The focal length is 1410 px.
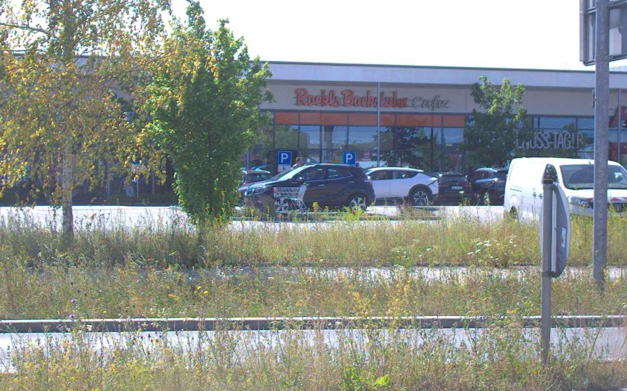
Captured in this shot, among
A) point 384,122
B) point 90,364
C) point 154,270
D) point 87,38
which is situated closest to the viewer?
point 90,364

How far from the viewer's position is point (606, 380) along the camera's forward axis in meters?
8.74

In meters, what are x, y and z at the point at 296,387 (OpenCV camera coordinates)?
(-0.10, 1.06, 7.87)

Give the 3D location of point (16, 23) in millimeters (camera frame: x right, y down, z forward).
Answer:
(-4439, -2555, 21086)

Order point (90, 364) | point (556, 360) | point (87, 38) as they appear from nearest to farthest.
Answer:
point (90, 364) → point (556, 360) → point (87, 38)

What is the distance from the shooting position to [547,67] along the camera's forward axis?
225ft

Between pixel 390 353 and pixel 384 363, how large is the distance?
0.08m

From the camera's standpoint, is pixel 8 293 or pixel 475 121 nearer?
pixel 8 293

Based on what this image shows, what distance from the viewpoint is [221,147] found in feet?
88.3

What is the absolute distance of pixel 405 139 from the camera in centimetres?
7715

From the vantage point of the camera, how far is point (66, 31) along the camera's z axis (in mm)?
20196

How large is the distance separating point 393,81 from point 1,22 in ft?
150

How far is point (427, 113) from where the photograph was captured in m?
71.9

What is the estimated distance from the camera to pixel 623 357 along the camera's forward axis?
9.04 meters

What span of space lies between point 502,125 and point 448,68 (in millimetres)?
3745

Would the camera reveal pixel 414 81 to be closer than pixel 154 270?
No

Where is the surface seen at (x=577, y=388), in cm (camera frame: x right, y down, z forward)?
(157, 115, 846)

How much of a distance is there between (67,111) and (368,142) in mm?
44445

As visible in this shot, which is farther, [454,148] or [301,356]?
[454,148]

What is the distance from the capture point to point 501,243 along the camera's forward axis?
19.8 meters

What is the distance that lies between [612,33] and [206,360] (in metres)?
8.79

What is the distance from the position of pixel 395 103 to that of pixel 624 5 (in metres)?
55.6

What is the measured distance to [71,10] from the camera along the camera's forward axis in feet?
66.7
